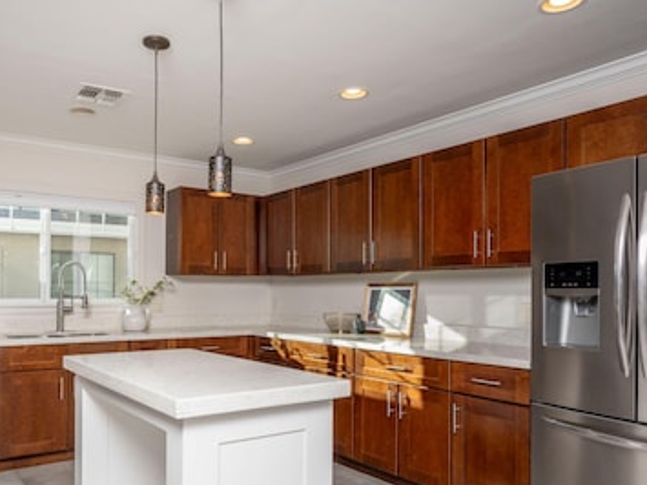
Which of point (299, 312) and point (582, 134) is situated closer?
point (582, 134)

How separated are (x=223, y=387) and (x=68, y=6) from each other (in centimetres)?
178

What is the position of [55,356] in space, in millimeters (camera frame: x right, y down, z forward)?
(-1931, 816, 3831)

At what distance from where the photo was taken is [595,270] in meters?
2.66

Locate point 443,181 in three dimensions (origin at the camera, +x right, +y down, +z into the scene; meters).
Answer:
(0.74, -0.37, 3.76)

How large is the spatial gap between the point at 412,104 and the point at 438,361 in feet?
5.61

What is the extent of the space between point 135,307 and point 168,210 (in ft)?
3.13

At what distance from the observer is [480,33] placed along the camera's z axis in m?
2.92

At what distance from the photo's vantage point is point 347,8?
2.61 m

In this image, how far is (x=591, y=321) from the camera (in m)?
2.73

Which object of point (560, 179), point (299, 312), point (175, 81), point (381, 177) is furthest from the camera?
point (299, 312)

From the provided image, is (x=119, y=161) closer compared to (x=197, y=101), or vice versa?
(x=197, y=101)

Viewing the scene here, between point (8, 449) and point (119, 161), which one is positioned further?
point (119, 161)

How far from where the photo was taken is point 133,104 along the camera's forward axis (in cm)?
372

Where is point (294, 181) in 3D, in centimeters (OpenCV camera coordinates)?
(-31, -59, 574)

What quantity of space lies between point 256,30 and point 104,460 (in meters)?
2.22

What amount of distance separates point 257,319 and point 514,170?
10.5 ft

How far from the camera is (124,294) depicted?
16.0 feet

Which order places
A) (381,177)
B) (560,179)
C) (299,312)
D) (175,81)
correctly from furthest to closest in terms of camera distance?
(299,312), (381,177), (175,81), (560,179)

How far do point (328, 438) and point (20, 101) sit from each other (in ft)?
9.67

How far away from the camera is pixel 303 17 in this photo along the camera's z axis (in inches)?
105

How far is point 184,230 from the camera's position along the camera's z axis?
4996mm

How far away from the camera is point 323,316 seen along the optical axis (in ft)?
16.0
